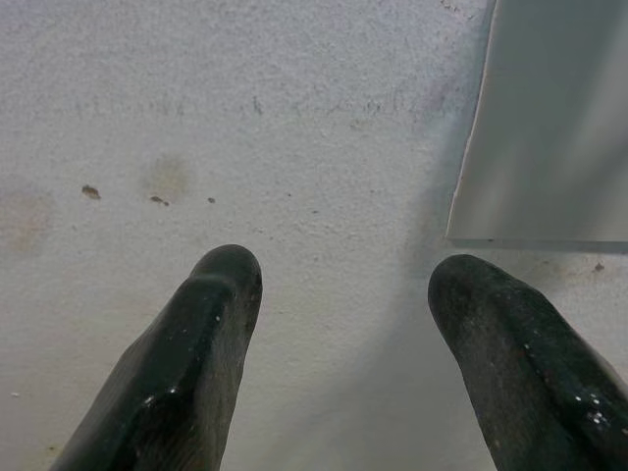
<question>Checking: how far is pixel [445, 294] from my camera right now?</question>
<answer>It's roughly 3.8 inches from the lens.</answer>
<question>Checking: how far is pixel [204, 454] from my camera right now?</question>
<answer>It's roughly 2.6 inches from the lens.</answer>
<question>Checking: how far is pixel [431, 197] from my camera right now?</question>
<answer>It's roughly 8.1 inches from the lens.</answer>
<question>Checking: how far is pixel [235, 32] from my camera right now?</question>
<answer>It's roughly 6.7 inches from the lens.</answer>
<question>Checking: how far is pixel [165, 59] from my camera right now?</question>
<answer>It's roughly 6.9 inches from the lens.</answer>
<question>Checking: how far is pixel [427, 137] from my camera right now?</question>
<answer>It's roughly 7.5 inches from the lens.</answer>
